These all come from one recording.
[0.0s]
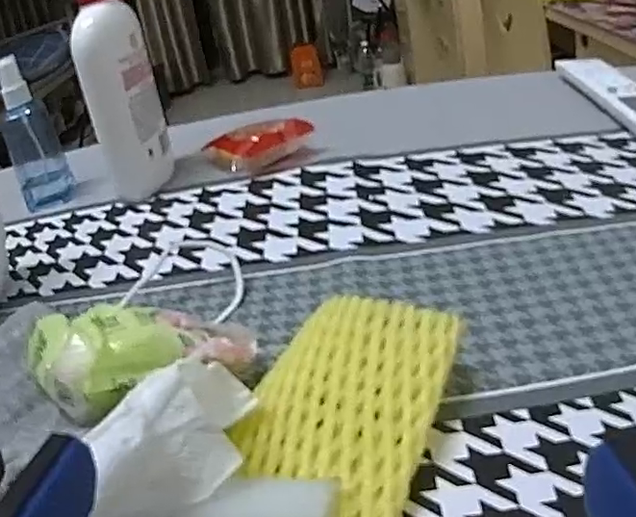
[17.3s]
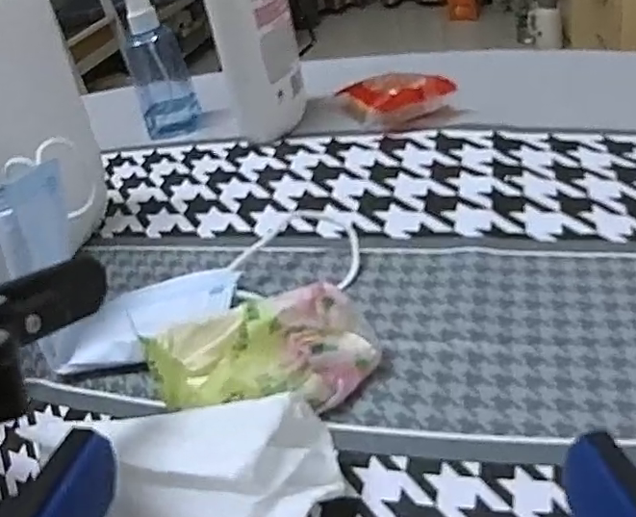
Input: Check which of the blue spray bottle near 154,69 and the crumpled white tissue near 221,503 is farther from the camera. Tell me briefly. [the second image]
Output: The blue spray bottle is further.
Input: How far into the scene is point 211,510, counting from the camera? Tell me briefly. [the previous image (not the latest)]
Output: 0.156 m, roughly.
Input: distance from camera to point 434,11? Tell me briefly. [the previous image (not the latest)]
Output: The camera is 1.930 m from point 434,11.
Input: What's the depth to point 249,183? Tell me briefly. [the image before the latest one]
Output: It's about 0.411 m away.
